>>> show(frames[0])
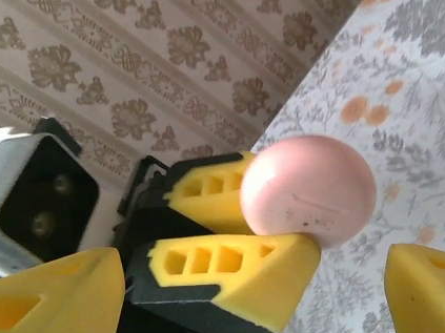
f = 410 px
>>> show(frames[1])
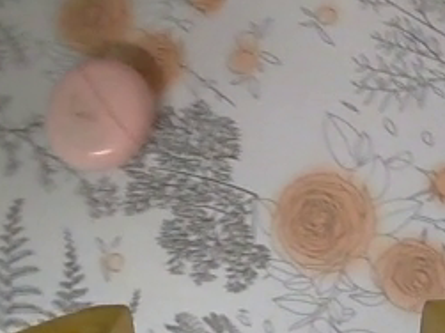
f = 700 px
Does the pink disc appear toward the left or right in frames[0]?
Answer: right
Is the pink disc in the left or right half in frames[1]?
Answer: left
